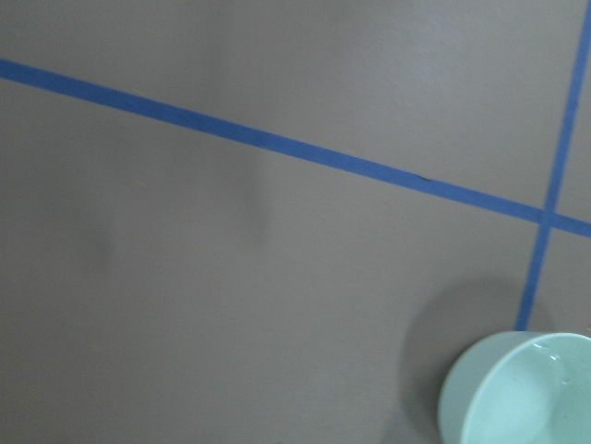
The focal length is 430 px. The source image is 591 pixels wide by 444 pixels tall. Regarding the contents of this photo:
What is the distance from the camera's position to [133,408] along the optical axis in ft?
0.785

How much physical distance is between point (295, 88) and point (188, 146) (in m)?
0.071

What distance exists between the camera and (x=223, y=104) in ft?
0.805

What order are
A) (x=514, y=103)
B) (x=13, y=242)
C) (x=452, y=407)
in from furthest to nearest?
(x=514, y=103) > (x=452, y=407) > (x=13, y=242)

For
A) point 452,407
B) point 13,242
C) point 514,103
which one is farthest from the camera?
point 514,103

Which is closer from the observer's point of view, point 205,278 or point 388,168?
point 205,278

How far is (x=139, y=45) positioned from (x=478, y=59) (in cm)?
20.8

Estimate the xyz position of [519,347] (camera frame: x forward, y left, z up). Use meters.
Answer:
(0.237, -0.124, -0.068)

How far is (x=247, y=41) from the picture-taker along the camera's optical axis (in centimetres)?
24.7

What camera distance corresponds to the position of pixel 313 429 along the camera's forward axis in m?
0.260

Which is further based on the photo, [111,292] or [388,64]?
[388,64]

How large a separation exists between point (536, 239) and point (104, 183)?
0.896 ft

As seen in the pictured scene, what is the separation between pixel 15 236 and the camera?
22.5cm

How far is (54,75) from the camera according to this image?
8.95 inches

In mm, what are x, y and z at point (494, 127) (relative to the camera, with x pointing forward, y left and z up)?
(280, -130, 63)

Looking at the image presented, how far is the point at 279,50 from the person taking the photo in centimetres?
25.1

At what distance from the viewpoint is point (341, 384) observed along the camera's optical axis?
0.263m

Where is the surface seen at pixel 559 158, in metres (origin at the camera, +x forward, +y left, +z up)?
(0.289, -0.178, 0.044)

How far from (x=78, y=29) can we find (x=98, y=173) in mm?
78

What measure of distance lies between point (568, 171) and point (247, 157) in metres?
0.219

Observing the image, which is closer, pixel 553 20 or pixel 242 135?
pixel 242 135

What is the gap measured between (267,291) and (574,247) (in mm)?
215

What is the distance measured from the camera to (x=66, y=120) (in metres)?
0.229
